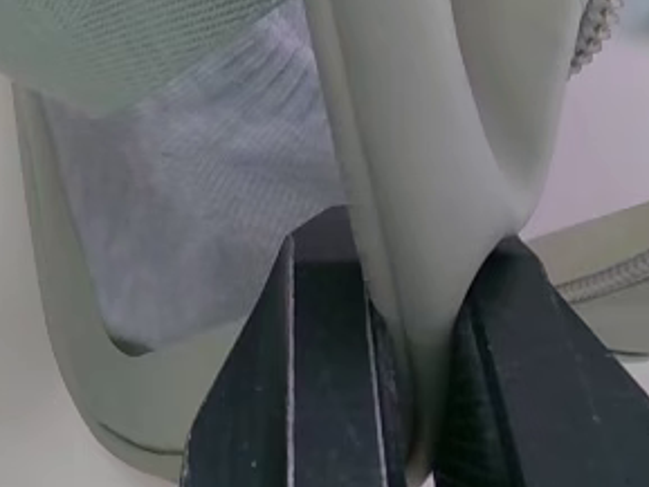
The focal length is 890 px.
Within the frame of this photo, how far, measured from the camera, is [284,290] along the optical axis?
71 mm

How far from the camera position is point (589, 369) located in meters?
0.07

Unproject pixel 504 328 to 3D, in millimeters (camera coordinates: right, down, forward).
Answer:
(13, 6, 67)

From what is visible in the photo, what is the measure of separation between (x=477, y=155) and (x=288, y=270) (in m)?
0.02

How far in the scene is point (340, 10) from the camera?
67 millimetres

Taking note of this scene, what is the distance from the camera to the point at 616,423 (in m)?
0.06

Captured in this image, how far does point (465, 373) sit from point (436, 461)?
0.037ft

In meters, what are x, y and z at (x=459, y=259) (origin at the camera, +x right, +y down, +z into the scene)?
(0.011, 0.001, 0.070)

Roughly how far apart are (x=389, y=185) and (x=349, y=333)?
0.01m

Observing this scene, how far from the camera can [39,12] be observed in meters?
0.11

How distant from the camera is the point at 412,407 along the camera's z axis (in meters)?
0.07

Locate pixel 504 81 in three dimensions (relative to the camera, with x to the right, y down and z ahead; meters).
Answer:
(0.017, -0.015, 0.083)

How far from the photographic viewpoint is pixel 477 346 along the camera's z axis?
0.218 ft

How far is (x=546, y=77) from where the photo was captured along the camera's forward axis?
8.5 cm

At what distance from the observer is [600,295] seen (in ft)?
0.32
